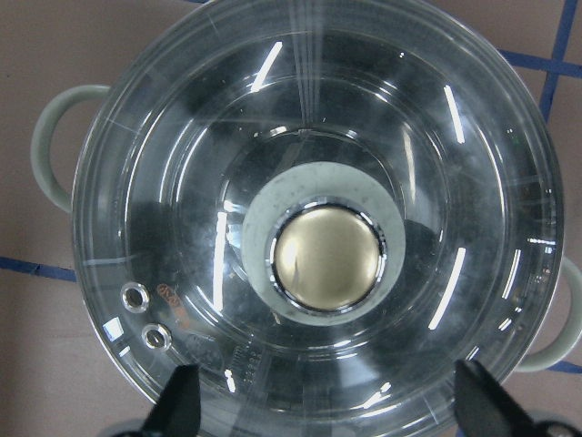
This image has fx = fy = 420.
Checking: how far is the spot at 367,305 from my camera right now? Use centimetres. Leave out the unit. 16.7
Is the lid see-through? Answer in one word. Yes
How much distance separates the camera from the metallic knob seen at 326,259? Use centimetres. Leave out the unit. 15.0
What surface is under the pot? A brown tiled surface
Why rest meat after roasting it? Resting lets the meat hold on to more of its juices when it is cut.
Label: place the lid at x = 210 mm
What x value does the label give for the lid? The label gives an x value of 210 mm.
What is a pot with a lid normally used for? It is normally used for cooking food such as soups and stews.
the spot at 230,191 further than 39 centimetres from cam no
